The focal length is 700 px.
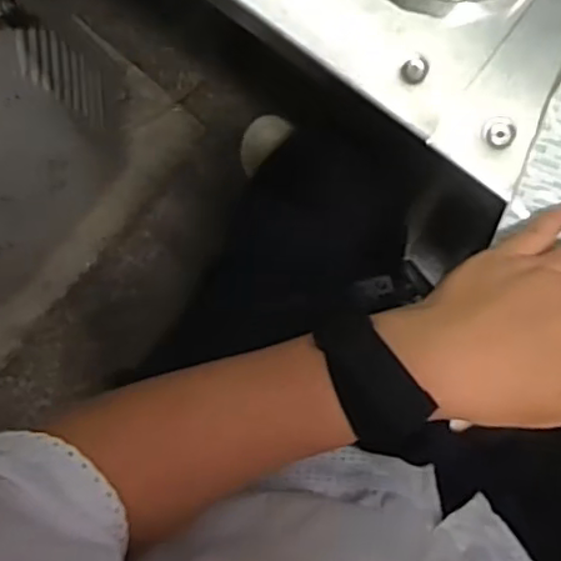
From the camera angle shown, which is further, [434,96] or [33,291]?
[33,291]

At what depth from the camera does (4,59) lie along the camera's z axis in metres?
0.71

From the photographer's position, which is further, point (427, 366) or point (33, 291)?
point (33, 291)

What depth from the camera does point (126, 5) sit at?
1.19 metres

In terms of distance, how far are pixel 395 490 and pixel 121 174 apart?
810 millimetres

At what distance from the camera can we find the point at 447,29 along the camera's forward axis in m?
0.39

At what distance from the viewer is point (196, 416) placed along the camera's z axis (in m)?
0.33

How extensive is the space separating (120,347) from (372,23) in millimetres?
890

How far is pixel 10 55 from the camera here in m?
0.72

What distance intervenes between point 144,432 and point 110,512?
0.04 metres

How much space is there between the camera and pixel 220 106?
3.728ft

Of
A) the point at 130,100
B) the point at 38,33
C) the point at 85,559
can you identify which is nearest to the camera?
the point at 85,559

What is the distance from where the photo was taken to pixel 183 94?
1.12 metres

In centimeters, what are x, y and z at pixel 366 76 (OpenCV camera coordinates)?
(4.9, -11.5, 39.0)

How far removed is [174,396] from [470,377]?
0.451 feet

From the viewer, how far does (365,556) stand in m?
0.30

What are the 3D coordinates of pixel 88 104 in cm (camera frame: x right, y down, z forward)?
(-25.9, -23.8, 94.4)

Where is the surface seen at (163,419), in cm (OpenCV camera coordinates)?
(-5.4, 6.4, 33.0)

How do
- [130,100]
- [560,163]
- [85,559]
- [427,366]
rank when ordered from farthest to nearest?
[130,100] → [560,163] → [427,366] → [85,559]

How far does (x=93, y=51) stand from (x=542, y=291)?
3.083 feet

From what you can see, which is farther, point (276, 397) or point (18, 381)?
point (18, 381)

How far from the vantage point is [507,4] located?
383 millimetres

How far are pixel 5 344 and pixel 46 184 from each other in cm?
36.2
